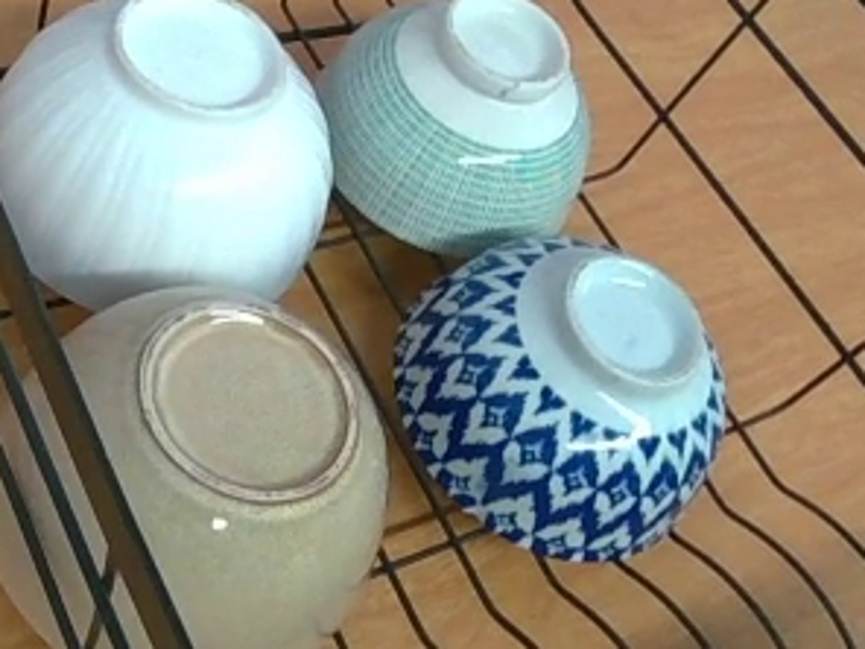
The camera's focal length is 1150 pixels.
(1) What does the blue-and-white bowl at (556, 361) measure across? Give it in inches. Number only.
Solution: 4.2
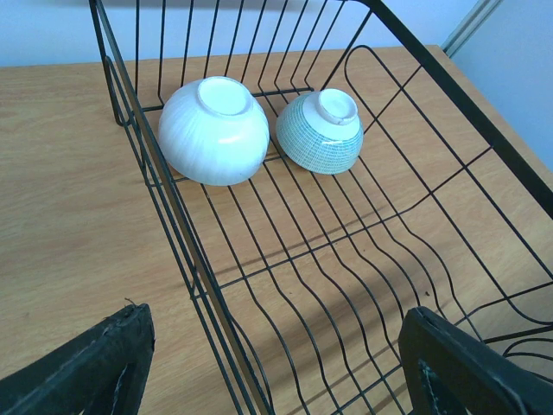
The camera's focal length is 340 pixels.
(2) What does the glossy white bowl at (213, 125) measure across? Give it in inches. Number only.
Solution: 4.3
